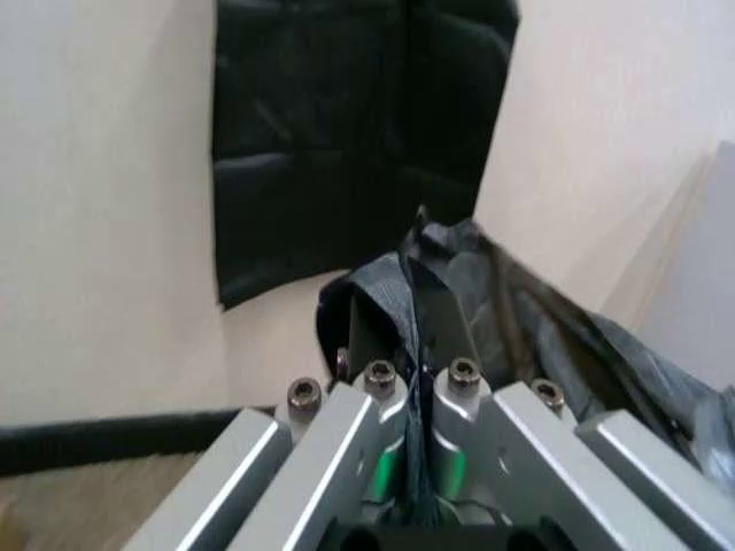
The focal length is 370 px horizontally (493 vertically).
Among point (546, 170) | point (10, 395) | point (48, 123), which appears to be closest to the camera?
point (48, 123)

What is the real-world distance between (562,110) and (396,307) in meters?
0.50

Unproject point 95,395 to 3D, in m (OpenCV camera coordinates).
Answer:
(-0.326, 0.106, 0.438)

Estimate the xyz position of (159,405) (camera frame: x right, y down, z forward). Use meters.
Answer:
(-0.267, 0.123, 0.470)

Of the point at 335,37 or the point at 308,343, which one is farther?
the point at 308,343

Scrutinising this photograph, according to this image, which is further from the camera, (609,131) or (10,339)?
(609,131)

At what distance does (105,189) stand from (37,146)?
0.06 meters

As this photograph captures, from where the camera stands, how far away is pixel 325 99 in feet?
1.21

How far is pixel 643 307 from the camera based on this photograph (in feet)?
2.32

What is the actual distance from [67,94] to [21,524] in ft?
1.15

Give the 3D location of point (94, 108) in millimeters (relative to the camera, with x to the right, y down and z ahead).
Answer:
(-256, -119, 342)

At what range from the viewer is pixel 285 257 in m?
0.40

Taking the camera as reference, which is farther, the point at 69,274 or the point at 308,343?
the point at 308,343

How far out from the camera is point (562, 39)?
0.47 meters

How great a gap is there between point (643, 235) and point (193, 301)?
2.368 ft

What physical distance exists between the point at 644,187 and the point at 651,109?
0.10 m

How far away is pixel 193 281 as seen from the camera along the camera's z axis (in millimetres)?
428

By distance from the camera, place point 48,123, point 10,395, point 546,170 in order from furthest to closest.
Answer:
point 546,170, point 10,395, point 48,123

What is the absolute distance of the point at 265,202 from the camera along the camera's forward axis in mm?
368

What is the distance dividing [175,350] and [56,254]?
141 mm

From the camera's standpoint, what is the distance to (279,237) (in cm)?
39.1

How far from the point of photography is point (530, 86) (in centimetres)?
47.8

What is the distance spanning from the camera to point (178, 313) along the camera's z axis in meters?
0.44
